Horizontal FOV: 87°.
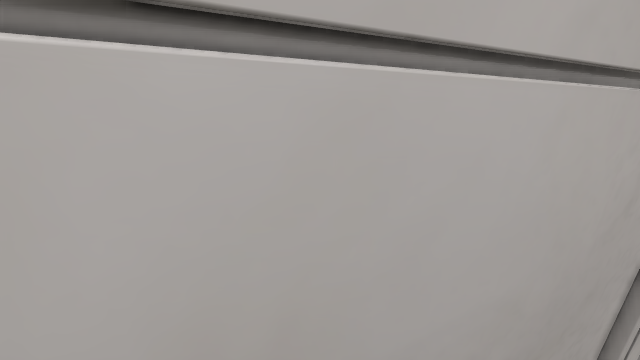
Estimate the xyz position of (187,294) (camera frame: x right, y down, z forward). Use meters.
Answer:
(-0.077, 0.066, 0.196)

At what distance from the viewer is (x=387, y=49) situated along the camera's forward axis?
224 mm

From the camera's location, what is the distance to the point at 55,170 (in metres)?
0.145

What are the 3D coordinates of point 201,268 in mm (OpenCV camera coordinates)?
(-68, 51, 195)

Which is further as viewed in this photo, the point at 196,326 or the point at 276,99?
the point at 196,326

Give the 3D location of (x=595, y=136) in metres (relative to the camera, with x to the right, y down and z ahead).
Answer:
(0.303, -0.048, 0.372)

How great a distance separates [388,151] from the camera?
23.3 centimetres

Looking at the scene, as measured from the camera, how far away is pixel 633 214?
0.515m

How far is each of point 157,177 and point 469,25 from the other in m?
0.219

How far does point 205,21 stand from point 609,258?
0.659 metres

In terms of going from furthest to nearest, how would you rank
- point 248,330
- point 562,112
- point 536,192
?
1. point 536,192
2. point 562,112
3. point 248,330

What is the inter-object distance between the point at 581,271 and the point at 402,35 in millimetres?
487

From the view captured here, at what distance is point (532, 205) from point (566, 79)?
0.130m

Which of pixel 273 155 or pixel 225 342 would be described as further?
pixel 225 342

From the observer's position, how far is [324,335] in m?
0.266

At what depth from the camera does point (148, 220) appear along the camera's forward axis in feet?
0.562

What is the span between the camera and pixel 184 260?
18.8cm

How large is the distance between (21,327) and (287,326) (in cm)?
14.9

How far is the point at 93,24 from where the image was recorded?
0.484ft

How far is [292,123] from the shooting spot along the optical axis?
0.628 ft

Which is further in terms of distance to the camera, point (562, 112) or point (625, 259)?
point (625, 259)

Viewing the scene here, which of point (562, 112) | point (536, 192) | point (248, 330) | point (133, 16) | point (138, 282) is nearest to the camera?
point (133, 16)

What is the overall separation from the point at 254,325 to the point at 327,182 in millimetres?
109
